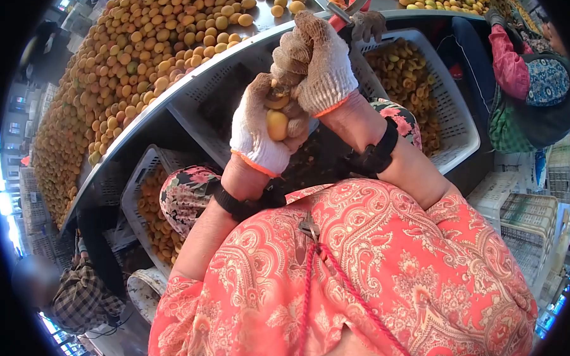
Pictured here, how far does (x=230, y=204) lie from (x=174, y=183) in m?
0.210

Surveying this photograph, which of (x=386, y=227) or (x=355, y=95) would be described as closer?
(x=386, y=227)

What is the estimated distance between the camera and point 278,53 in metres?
0.191

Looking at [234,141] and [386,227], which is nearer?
[386,227]

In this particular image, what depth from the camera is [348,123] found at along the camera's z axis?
202 millimetres

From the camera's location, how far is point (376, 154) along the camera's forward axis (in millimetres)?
205

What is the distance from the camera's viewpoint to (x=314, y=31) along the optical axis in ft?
0.505

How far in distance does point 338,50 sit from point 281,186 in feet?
2.130

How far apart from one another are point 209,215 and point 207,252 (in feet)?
0.161

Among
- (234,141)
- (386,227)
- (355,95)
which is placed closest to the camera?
(386,227)

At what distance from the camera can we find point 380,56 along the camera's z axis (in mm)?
564

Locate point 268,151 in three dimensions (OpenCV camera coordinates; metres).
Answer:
(-0.020, -0.030, 0.221)

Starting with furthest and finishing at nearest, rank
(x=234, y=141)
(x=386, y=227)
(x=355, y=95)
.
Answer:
(x=234, y=141)
(x=355, y=95)
(x=386, y=227)

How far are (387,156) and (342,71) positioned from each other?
110mm

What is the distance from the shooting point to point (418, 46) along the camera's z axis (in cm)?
50.0

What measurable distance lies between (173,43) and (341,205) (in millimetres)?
666

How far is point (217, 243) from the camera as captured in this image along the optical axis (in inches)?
8.91

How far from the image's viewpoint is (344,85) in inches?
6.99

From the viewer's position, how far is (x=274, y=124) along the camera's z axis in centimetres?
21.9

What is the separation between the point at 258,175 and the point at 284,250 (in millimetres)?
102

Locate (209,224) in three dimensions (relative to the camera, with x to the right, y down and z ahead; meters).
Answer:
(-0.099, 0.061, 0.235)

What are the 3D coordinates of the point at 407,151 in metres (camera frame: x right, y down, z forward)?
(0.147, -0.031, 0.198)

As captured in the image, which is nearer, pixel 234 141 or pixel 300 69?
pixel 300 69
